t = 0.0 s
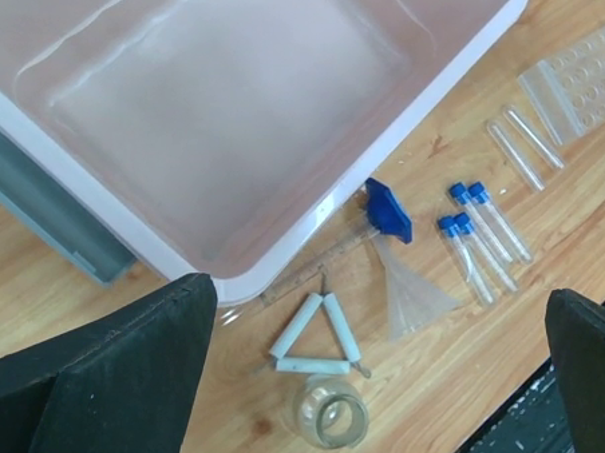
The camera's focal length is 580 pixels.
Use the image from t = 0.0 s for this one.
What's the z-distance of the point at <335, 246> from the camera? 45cm
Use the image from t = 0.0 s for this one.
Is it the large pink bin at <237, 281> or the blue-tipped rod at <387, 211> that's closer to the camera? the large pink bin
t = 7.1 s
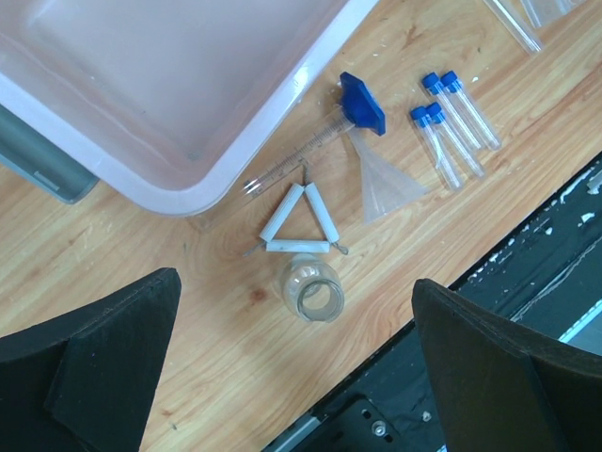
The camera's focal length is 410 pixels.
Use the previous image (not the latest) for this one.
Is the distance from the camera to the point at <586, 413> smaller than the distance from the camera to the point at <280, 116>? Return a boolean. true
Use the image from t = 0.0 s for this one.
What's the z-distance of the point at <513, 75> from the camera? 51cm
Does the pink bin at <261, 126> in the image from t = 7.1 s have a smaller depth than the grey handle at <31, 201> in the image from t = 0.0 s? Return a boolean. true
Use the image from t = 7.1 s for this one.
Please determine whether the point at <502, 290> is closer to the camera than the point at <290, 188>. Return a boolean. false
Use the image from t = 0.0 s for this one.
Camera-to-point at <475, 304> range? 47cm
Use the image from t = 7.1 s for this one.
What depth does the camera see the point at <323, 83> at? 34cm
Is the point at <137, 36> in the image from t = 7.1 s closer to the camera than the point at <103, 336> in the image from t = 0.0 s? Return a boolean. false
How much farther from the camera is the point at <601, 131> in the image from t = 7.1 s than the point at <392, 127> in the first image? 8cm
